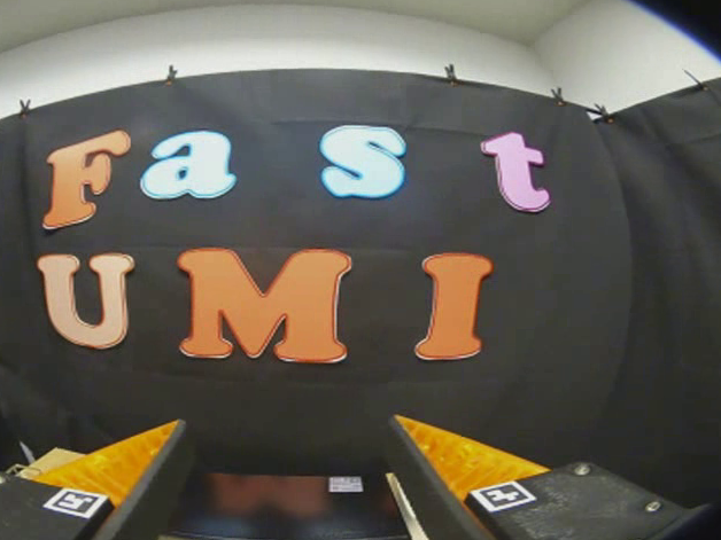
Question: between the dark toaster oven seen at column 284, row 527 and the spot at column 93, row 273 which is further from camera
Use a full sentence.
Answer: Of the dark toaster oven seen at column 284, row 527 and the spot at column 93, row 273, the one sitting further away is the spot at column 93, row 273.

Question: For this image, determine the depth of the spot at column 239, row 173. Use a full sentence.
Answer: Looking through the camera, the spot at column 239, row 173 is about 82.7 cm away.

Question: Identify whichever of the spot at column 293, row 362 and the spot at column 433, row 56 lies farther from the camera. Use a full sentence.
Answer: Comparing the spot at column 433, row 56 and the spot at column 293, row 362, the more distant object is the spot at column 433, row 56.

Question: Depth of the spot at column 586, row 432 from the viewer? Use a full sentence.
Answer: In camera coordinates, the spot at column 586, row 432 has a depth of 90.6 cm.

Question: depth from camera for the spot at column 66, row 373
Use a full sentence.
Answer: The range from the camera to the spot at column 66, row 373 is 75.8 cm.

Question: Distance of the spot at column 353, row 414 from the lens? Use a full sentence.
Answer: The distance between the lens and the spot at column 353, row 414 is 83.2 cm.

